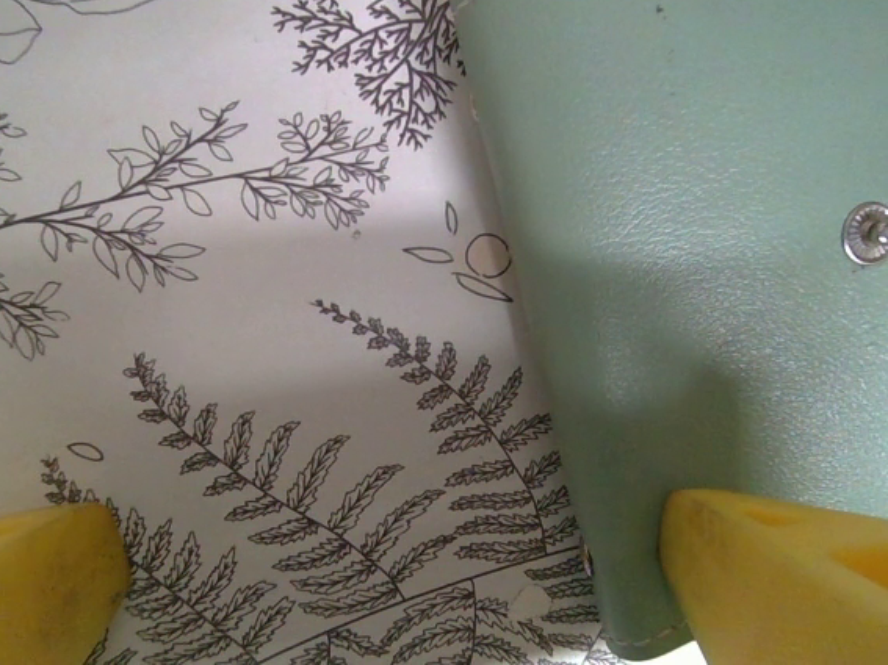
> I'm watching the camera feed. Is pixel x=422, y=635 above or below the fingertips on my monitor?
Below
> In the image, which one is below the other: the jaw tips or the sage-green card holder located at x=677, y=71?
The jaw tips
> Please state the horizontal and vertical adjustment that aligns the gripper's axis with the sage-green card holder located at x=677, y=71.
Right: 1.4 inches, then up: 2.5 inches
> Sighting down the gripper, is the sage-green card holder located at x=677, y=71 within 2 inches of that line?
Nope
